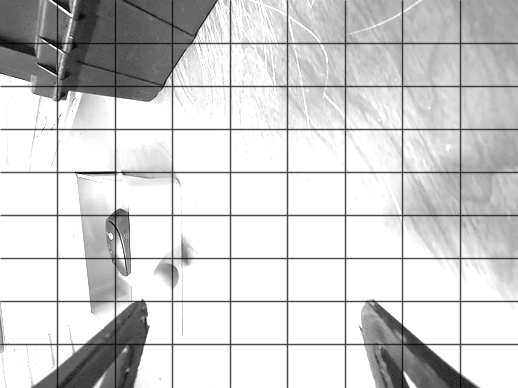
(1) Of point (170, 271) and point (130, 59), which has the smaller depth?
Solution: point (130, 59)
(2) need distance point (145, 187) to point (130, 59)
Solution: around 114 millimeters
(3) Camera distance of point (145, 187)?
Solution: around 222 millimeters
